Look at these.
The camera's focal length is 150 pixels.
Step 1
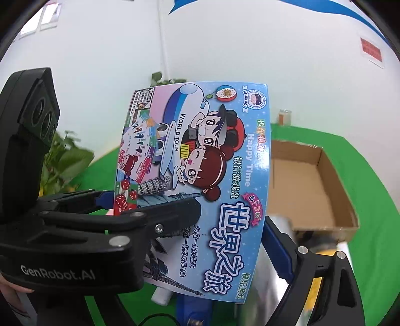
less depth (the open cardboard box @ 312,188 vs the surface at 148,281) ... surface at 148,281
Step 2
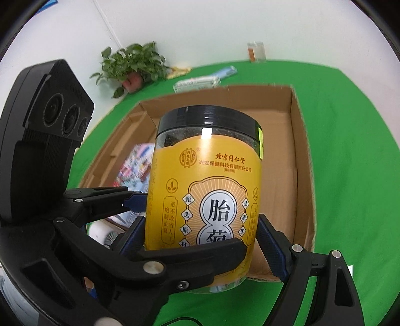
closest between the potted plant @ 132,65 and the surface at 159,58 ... potted plant @ 132,65
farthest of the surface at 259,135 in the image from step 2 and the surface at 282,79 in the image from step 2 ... surface at 282,79 in the image from step 2
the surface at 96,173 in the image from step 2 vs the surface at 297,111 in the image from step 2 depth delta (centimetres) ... 11.2
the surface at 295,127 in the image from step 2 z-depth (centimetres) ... 23.4
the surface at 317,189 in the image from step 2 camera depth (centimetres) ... 19.4
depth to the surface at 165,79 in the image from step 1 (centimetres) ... 100.4
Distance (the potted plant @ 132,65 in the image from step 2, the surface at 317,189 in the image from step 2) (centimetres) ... 95.1
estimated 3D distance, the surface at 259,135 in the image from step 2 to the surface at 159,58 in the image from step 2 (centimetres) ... 98.0
